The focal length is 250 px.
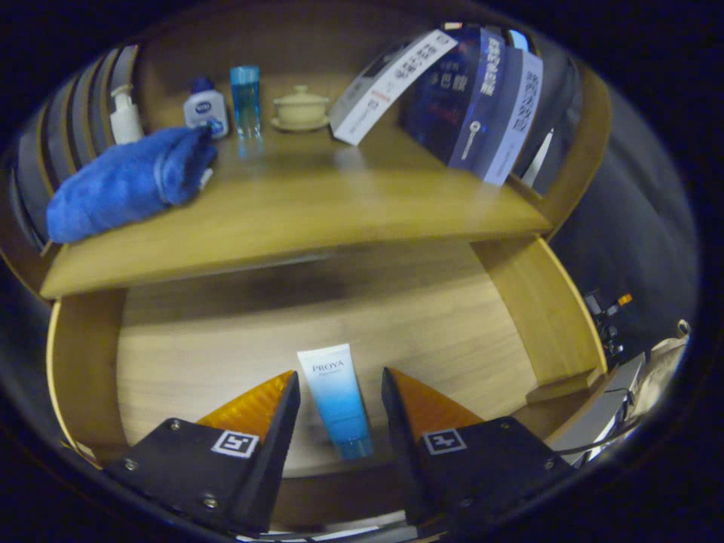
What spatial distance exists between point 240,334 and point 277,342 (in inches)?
1.53

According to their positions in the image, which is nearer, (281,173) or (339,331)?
(281,173)

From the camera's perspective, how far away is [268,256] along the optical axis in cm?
13.6

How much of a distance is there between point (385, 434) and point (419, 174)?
28.3 cm

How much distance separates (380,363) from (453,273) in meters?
0.155

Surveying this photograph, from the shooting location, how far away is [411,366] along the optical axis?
21.4cm

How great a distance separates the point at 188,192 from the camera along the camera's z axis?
14.8 cm

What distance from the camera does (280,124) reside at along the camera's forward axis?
270mm

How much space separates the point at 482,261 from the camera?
30.7 cm

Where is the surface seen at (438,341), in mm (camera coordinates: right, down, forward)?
(79, 80, 234)

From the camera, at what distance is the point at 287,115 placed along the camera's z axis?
0.828 feet

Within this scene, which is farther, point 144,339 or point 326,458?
point 144,339

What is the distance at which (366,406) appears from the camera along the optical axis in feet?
0.608

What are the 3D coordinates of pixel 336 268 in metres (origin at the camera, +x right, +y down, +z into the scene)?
(-0.028, -0.004, 0.273)

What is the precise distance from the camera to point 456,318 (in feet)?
0.828

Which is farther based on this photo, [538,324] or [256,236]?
[538,324]

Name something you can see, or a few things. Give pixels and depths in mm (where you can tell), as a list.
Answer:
- clear blue glass (245, 97)
- white-and-blue tube (335, 401): 170 mm
- saucer (302, 127): 271 mm
- pulled-out drawer (217, 346): 201 mm
- blue cap (202, 86)
- white pump bottle (124, 115)

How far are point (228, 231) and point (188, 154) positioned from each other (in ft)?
0.295
